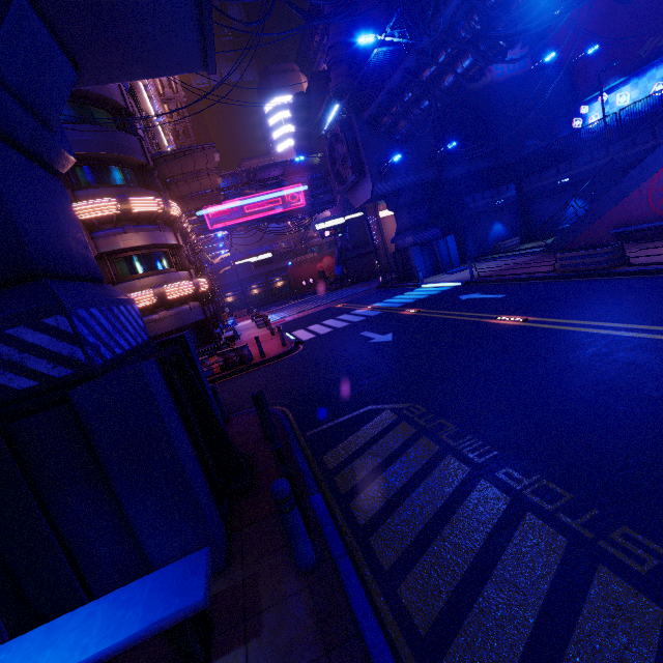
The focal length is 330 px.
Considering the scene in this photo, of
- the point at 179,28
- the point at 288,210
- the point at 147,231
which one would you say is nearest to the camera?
the point at 179,28

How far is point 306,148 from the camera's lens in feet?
144

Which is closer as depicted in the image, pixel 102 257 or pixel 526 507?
pixel 526 507

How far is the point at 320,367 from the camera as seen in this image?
472 inches

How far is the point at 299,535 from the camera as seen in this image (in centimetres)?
363

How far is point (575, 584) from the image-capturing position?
2990 mm

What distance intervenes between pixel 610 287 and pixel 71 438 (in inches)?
567

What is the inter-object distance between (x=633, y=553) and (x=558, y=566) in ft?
2.19

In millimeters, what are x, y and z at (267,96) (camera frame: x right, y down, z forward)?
(-12264, -45167, 63812)

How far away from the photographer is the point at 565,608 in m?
2.84

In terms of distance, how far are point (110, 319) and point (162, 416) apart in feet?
7.30

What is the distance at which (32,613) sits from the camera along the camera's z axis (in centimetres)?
357

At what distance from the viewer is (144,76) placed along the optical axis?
6.10 meters

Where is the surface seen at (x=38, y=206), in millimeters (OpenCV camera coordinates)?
(-4035, -1721, 4570)

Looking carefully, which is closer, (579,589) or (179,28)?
(579,589)

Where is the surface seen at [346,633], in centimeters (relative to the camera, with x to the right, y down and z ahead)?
(13, 271, 298)

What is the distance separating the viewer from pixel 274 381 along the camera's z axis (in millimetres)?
11953

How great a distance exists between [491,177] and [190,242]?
85.4 feet

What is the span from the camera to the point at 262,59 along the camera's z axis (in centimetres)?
7994

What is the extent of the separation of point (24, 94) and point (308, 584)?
23.8ft

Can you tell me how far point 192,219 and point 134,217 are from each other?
25.8 metres

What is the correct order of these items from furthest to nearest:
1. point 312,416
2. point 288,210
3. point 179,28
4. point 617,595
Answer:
point 288,210, point 312,416, point 179,28, point 617,595

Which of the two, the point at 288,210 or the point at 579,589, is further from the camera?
the point at 288,210
